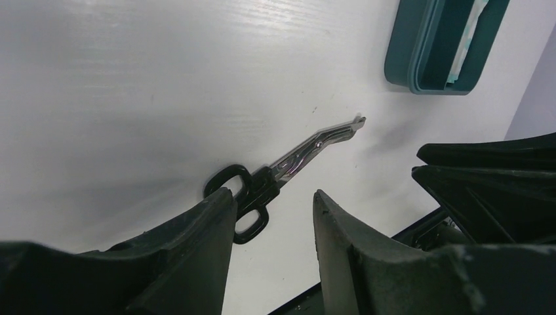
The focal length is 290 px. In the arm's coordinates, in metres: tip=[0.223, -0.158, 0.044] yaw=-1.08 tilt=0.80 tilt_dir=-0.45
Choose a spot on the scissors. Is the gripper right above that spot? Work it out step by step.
Scissors: at (263, 184)
Where the gripper would land: (237, 167)
Gap right in the image ≈ 0.018 m
Gap up in the image ≈ -0.017 m
Image right, in the arm's axes = (cos(yaw), sin(yaw)) = (cos(-1.08), sin(-1.08)) = (0.471, -0.882)
Image up, in the arm's axes = (-sin(yaw), cos(yaw)) = (0.882, 0.471)
Move = gap right · image right + gap up · image up = 0.018 · (0.471, -0.882) + (-0.017) · (0.882, 0.471) = (-0.007, -0.024) m
Goal = tip + move = (0.223, -0.158) + (-0.007, -0.024) = (0.216, -0.182) m
Length of the move = √((-0.007)² + (-0.024)²) = 0.025 m
Lined up (within 0.02 m)? 0.025 ≥ 0.02, so no
